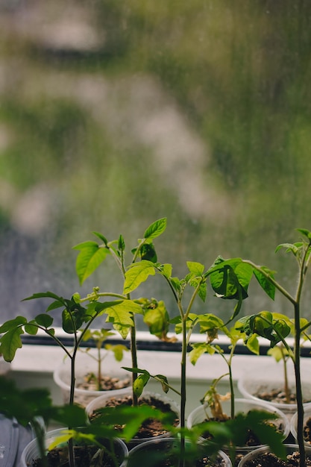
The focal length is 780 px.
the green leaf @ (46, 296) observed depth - 492 millimetres
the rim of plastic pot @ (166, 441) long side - 70 millimetres
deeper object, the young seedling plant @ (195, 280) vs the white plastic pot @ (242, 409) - the white plastic pot
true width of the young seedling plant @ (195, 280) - 80 millimetres
